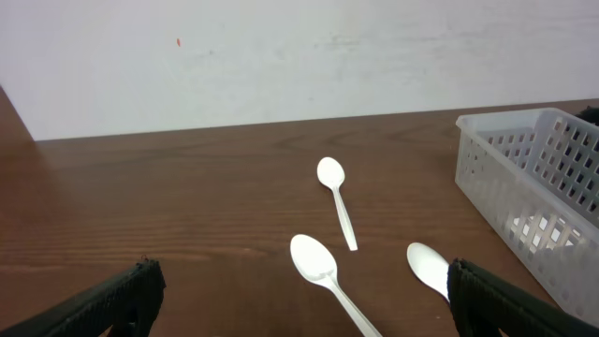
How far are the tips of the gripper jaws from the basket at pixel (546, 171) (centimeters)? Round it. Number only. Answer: 42
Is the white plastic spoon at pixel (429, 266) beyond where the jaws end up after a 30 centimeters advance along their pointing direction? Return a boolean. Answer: False
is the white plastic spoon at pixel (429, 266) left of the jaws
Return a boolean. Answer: False
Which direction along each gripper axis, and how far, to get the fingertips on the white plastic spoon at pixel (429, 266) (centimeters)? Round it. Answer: right: 12, down: 14 and forward: 15
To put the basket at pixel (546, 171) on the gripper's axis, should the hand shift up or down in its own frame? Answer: down
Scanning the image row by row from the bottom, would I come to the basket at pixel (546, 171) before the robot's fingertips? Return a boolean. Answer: False
